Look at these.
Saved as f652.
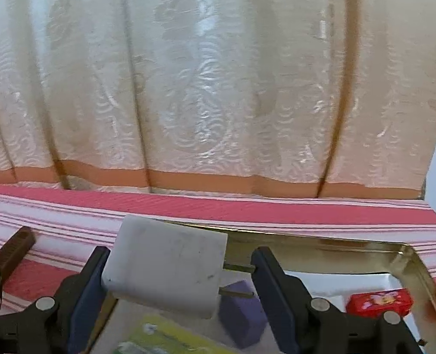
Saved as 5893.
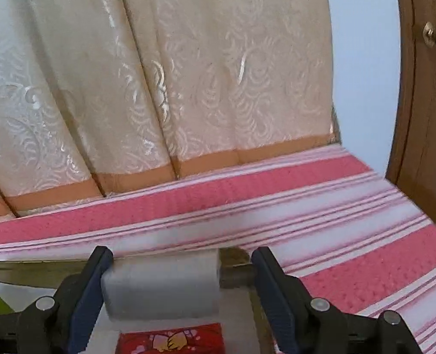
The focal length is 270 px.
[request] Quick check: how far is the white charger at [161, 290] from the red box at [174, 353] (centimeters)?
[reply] 7.3 cm
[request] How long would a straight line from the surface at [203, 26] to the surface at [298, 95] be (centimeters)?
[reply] 16.0 cm
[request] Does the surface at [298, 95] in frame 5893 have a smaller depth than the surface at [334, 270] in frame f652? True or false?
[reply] False
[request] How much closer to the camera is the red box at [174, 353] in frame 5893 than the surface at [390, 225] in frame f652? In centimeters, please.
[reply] 21.6 cm
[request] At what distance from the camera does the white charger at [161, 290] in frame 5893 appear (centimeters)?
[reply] 9.3 cm
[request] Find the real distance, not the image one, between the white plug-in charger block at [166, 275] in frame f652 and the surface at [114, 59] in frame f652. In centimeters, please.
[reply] 29.5 cm
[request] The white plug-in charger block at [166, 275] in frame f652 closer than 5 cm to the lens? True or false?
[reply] False
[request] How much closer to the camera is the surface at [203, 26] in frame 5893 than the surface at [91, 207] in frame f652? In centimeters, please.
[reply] 8.7 cm
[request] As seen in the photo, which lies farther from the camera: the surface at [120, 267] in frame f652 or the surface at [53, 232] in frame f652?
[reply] The surface at [53, 232] in frame f652
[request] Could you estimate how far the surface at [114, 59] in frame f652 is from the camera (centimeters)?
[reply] 29.5 cm
